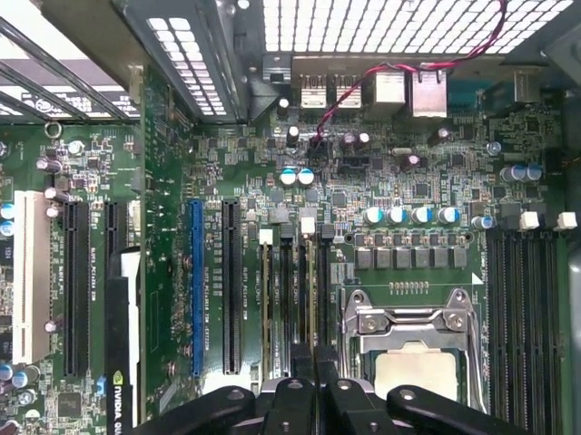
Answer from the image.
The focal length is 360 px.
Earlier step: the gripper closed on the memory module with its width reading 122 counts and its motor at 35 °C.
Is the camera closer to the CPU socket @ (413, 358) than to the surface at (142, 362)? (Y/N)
N
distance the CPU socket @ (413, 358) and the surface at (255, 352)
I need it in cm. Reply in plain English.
About 8 cm.
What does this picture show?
It shows a black gripper over a green computer motherboard inside a metal case, with memory slots, expansion slots and a processor in view.
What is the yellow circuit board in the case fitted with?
The circuit board is green, not yellow, and it is fitted with slots, capacitors and a processor.
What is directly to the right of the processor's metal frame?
A row of black memory slots is to the right of the processor's metal frame.
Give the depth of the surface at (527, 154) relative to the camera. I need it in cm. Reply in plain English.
About 20 cm from the camera.
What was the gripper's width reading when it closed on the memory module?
122 counts
